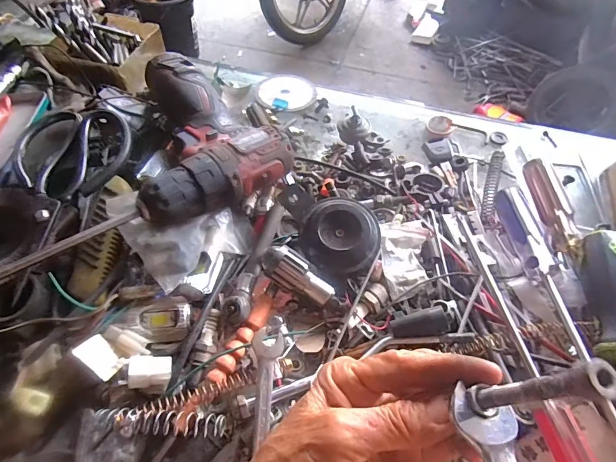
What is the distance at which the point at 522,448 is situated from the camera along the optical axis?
26.3 cm

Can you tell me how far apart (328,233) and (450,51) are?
2.335 meters

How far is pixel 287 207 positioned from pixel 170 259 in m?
0.117

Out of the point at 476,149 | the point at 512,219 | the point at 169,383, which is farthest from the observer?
the point at 476,149

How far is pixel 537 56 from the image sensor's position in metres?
2.237

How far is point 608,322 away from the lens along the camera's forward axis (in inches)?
11.61

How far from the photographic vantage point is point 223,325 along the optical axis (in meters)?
0.307

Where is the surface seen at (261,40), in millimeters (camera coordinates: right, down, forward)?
(-288, -1161, 2382)

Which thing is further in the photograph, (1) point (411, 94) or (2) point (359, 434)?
(1) point (411, 94)

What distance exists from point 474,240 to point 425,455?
18.9cm

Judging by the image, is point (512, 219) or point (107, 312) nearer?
point (107, 312)

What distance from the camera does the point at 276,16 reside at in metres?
2.233

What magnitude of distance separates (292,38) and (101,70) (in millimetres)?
2078

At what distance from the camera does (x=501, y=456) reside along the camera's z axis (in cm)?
17.1

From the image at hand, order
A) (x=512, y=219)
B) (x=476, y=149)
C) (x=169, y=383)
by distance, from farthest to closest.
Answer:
(x=476, y=149)
(x=512, y=219)
(x=169, y=383)

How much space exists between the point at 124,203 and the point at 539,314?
349 millimetres

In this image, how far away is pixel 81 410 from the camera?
0.852 feet

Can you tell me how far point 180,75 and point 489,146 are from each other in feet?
1.126

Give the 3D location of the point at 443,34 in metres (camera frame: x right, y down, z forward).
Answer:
(0.787, -1.146, 2.338)

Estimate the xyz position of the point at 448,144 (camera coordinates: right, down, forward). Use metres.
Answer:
(0.153, -0.094, 0.438)

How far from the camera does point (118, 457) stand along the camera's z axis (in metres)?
0.253

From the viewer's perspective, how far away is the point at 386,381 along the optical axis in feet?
0.678
